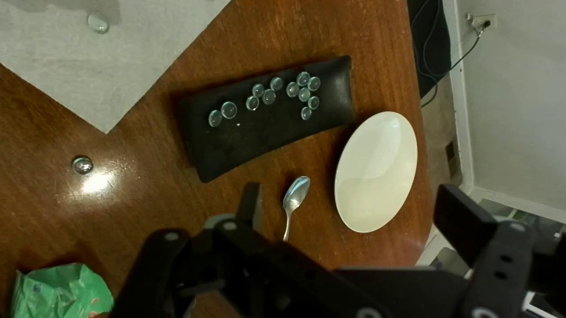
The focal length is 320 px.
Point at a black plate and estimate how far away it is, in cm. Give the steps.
Position in the image: (265, 128)
Opposite edges: (258, 76), (283, 146)
Size in pixels = √((283 - 258)² + (146 - 76)²) = 74 px
Actual size ≈ 10.0 cm
Depth = focal length × actual size / size in pixels = 320 × 10.0 / 74 = 43.2 cm
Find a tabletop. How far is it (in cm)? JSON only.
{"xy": [150, 176], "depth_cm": 37.0}
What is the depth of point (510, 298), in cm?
7.5
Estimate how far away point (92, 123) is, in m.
0.323
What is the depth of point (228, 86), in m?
0.382
